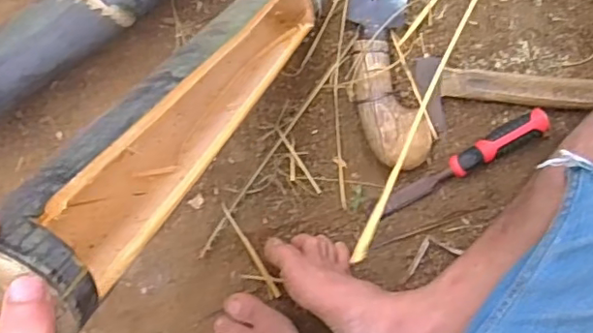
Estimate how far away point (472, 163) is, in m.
0.651
